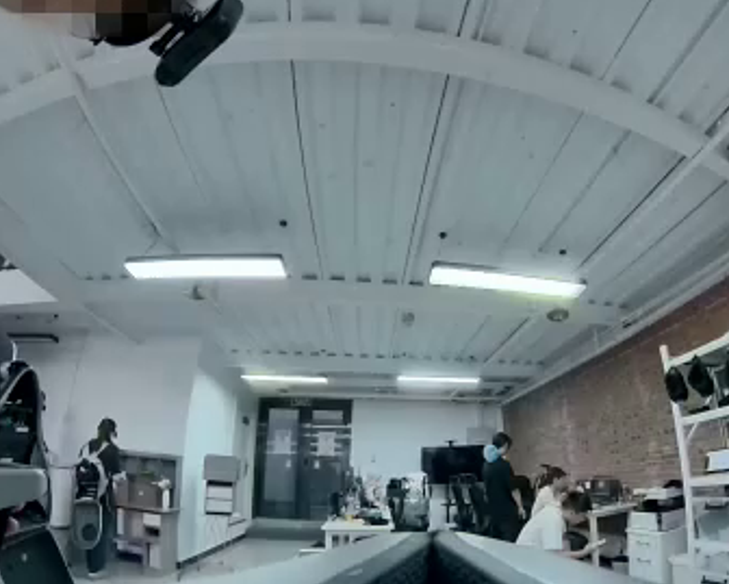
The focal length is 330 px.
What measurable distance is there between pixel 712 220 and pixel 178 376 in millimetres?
5826

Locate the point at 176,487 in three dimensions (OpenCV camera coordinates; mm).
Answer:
(-2304, 2111, 3246)

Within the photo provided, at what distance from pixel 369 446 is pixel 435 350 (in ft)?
6.818

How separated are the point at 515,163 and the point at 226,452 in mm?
5249

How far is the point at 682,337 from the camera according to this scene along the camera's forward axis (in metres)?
2.127

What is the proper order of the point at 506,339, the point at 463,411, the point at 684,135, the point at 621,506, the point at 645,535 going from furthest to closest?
the point at 463,411 → the point at 506,339 → the point at 621,506 → the point at 645,535 → the point at 684,135

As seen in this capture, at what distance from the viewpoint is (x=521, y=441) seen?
4.895 m

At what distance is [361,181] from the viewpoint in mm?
2163

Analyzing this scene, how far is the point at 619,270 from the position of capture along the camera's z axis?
252.1 centimetres

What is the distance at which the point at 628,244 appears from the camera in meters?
2.223

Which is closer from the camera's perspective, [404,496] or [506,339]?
[404,496]

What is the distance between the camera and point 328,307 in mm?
3676

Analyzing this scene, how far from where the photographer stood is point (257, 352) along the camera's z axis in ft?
16.461

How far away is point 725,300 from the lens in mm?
1724

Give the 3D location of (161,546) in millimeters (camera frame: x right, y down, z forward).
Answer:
(-2385, 2551, 2723)

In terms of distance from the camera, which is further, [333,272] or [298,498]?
[298,498]

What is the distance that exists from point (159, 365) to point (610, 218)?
517.6 cm

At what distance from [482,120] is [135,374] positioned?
4737 millimetres

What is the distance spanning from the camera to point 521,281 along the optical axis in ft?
7.329

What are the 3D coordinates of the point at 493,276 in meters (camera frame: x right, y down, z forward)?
(0.906, -0.133, 2.232)

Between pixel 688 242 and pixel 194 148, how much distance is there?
3.739 m

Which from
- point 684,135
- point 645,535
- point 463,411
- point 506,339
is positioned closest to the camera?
point 684,135

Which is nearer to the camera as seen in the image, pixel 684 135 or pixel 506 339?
pixel 684 135
